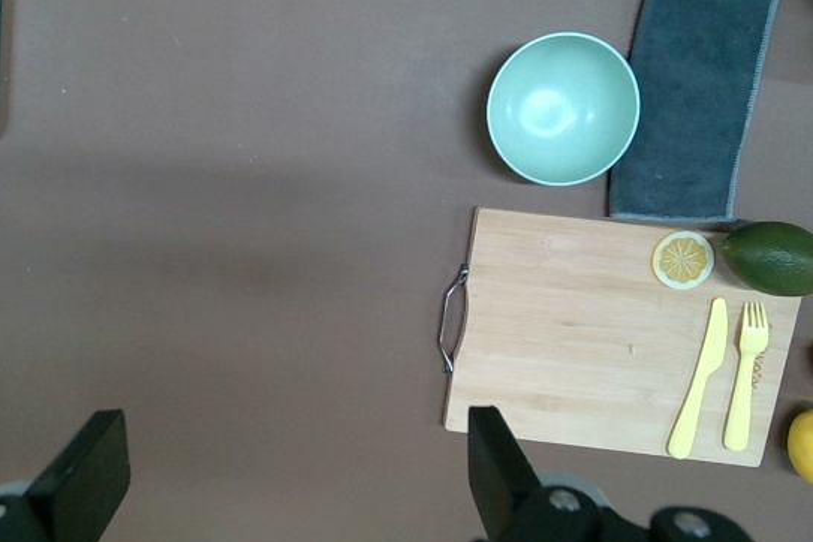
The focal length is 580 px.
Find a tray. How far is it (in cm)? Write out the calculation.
Pixel: (578, 345)
Edge pixels: (466, 317), (785, 357)
Apparent size = √((785 - 466)² + (357 - 317)²) = 321 px
Actual size ≈ 32.4 cm
Depth = focal length × actual size / apparent size = 580 × 32.4 / 321 = 58.5 cm
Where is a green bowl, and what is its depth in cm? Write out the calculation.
Pixel: (565, 98)
Edge pixels: (487, 109), (638, 109)
Apparent size = 638 - 487 = 151 px
Actual size ≈ 13.1 cm
Depth = focal length × actual size / apparent size = 580 × 13.1 / 151 = 50.3 cm
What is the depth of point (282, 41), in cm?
55.9
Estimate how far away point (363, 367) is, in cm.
60.6
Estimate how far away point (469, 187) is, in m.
0.574
